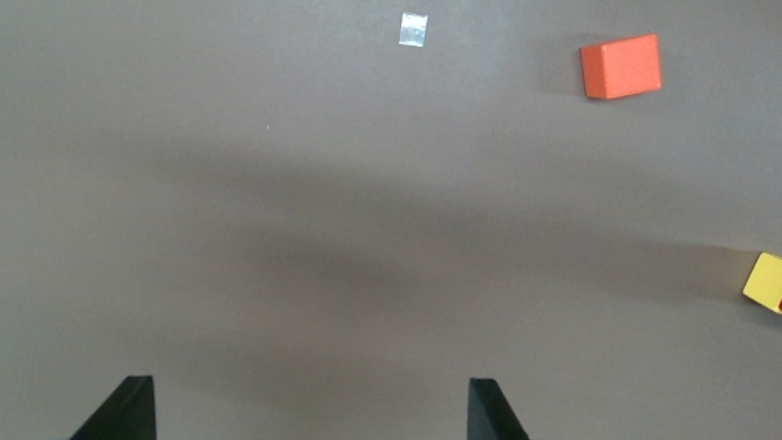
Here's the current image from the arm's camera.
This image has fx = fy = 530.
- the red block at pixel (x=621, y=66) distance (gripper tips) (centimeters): 44
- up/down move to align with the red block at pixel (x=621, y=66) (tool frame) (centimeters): up 14
